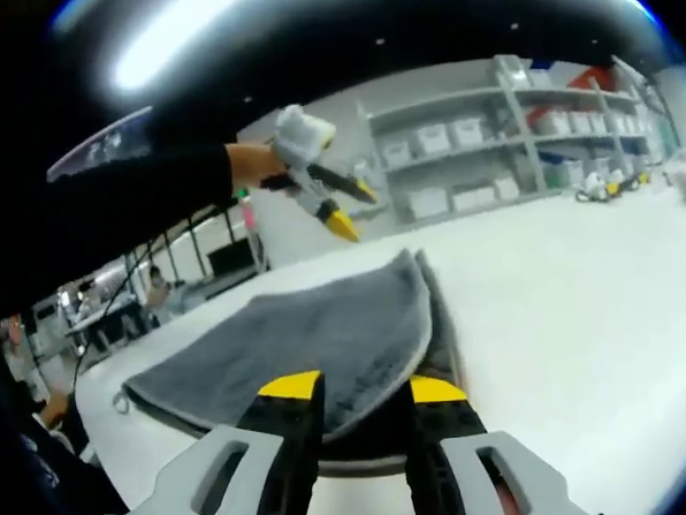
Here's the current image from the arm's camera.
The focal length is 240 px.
| pixel <283, 179>/pixel <496, 430> closer to camera | Pixel <496, 430>. |
| sensor-to-pixel <489, 408> distance | 9 centimetres. |
| pixel <269, 111> z distance from camera | 270 centimetres. |
